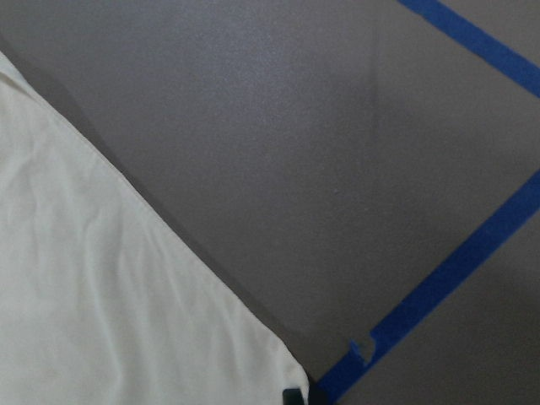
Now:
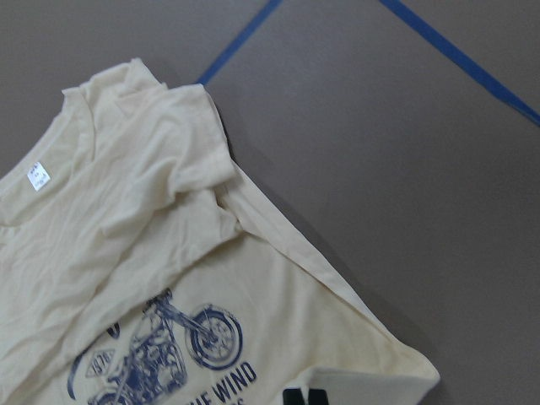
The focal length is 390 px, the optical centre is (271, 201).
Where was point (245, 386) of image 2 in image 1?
out of view
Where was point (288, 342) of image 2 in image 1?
out of view
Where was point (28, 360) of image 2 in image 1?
out of view
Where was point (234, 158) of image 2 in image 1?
out of view
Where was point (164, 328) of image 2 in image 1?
out of view
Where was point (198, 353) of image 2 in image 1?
out of view
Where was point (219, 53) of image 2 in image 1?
out of view
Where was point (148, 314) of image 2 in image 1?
out of view
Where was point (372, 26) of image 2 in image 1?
out of view
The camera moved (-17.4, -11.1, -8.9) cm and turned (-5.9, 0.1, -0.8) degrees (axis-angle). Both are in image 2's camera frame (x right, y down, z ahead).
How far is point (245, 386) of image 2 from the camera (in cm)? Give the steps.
In image 1: out of view, so can't triangulate
Depth by eye ≈ 31.7 cm
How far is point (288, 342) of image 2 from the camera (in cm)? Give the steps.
In image 1: out of view, so can't triangulate
Depth by eye ≈ 31.1 cm
